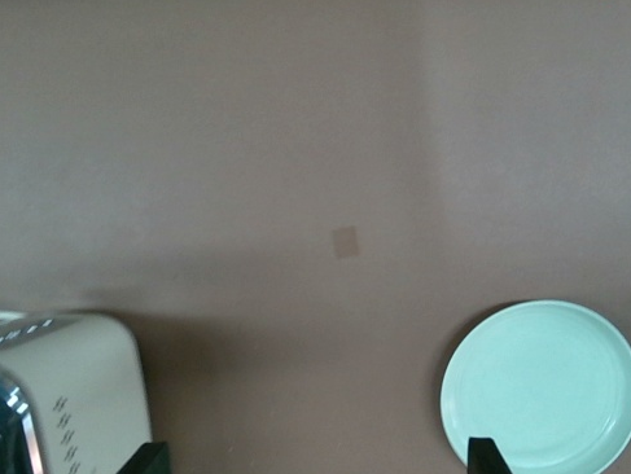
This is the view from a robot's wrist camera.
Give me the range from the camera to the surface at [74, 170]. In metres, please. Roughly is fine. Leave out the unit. 0.53
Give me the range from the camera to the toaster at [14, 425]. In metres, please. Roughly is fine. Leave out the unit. 0.35
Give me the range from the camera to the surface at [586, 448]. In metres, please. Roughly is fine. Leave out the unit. 0.48
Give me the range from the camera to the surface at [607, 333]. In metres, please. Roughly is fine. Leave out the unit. 0.47
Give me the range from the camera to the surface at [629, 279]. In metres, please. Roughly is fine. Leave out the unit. 0.48
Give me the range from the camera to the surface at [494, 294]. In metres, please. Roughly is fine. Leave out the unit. 0.49
